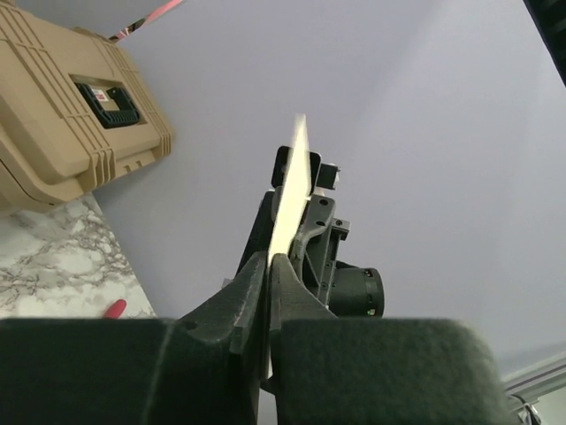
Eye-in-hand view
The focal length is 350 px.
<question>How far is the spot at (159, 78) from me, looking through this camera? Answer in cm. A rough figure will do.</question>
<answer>approx. 74 cm</answer>
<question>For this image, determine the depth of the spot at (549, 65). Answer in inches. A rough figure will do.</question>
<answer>approx. 26 in</answer>
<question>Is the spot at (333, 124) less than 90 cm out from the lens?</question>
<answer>yes</answer>
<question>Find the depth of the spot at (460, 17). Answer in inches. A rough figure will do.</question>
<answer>approx. 26 in</answer>
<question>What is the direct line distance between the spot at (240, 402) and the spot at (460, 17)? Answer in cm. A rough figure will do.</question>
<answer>approx. 82 cm</answer>
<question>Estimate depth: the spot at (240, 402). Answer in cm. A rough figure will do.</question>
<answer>approx. 7 cm</answer>
